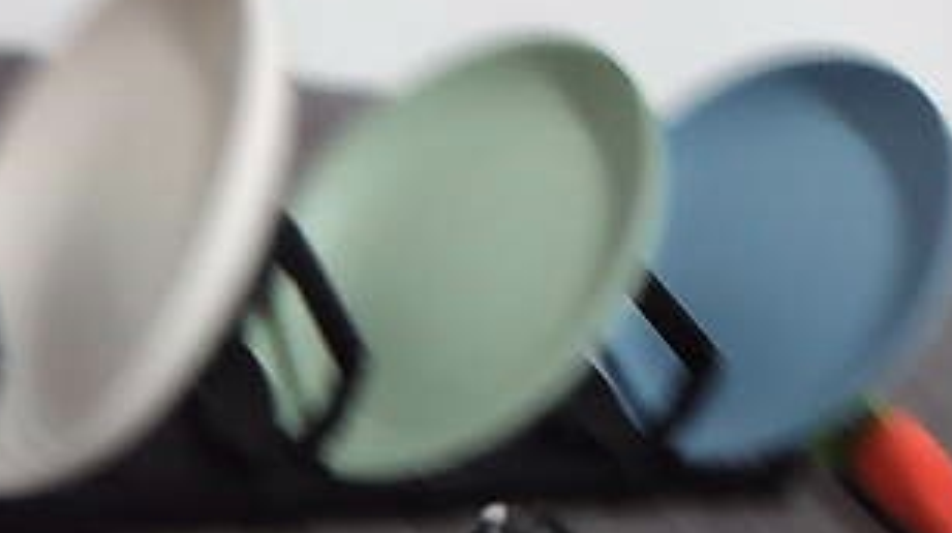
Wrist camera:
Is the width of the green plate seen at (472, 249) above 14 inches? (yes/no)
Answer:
no
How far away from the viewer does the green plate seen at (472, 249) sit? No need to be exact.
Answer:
57 centimeters
